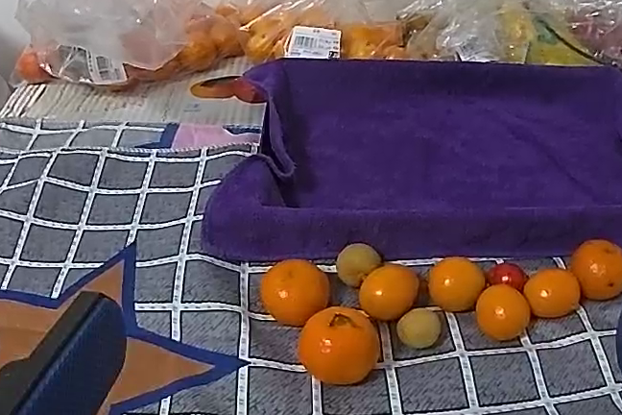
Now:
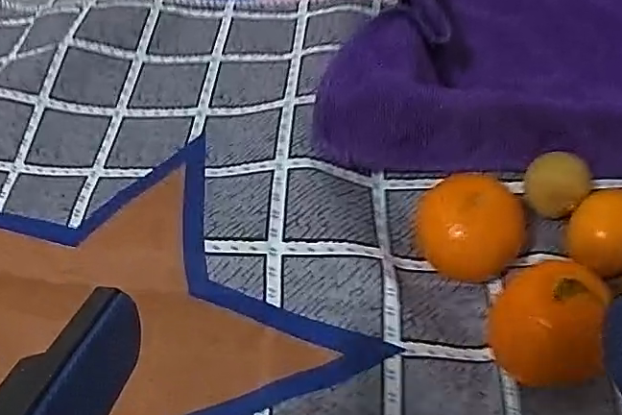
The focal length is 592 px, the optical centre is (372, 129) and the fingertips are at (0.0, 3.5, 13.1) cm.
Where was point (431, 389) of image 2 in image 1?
[265, 385]
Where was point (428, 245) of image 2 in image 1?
[266, 302]
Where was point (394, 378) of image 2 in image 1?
[244, 378]
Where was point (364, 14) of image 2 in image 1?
[243, 157]
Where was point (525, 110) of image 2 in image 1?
[339, 219]
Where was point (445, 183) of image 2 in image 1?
[277, 265]
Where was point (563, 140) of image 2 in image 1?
[360, 236]
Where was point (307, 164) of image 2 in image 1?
[198, 257]
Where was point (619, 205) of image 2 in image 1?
[394, 274]
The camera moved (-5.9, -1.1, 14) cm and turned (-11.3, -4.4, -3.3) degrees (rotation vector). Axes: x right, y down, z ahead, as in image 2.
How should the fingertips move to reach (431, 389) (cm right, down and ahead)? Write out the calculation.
In image 1: (265, 385)
Lens distortion: too large to triangulate
Depth by eye ~ 18.1 cm
Right of the camera ~ 1.9 cm
Down from the camera ~ 8.5 cm
Offset = (right, down, depth) - fingertips = (1.9, 8.5, 18.1) - (0.0, 3.5, 13.1) = (1.9, 5.0, 5.0) cm
Is that point where the fingertips would close? no
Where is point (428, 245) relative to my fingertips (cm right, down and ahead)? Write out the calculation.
In image 1: (266, 302)
Lens distortion: small
With the camera's turn undone = (266, 302) rotated by (11.3, 4.4, 3.3) degrees = (309, 175)
Shift in x = 309 - 428 = -119 px
Pixels from centre = 309 - 372 = -63 px
Depth = (focal length * move right - pixels from centre * move ahead) / shift = (592 * (-5.9) - (-63) * 14) / (-119) = (-3492.8 - (-882)) / (-119) = -2610.8 / (-119) = 21.9 cm
Right of the camera = (x - centre x) * depth / focal length = (428 - 372) * 21.9 / 592 = 2.1 cm
Down from the camera = (y - centre y) * depth / focal length = (245 - 129) * 21.9 / 592 = 4.3 cm
Offset = (right, down, depth) - fingertips = (2.1, 4.3, 21.9) - (0.0, 3.5, 13.1) = (2.1, 0.8, 8.8) cm
Is that point where the fingertips would close? no
